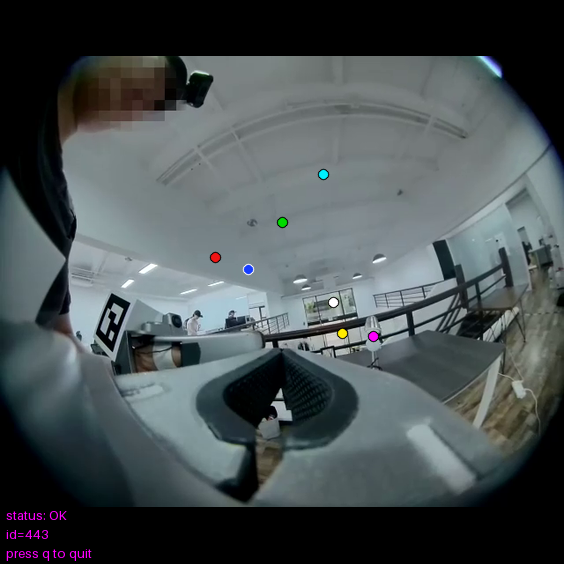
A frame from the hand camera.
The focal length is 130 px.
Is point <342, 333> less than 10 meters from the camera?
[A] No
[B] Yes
[B]
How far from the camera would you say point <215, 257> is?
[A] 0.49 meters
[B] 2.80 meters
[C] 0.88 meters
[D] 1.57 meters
[B]
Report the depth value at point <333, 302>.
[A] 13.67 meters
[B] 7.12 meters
[B]
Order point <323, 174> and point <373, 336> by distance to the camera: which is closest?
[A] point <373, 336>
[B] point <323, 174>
[A]
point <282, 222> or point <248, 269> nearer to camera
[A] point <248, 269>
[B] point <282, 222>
[B]
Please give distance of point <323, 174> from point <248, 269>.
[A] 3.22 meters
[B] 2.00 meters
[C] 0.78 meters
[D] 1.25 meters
[A]
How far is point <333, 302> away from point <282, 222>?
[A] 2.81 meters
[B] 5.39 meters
[B]
